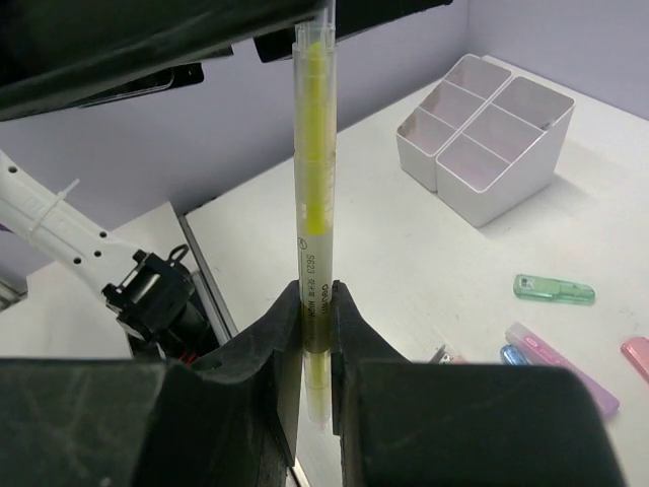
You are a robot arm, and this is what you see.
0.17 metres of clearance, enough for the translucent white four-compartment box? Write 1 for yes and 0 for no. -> 0
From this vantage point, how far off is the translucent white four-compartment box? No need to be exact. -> Depth: 0.56 metres.
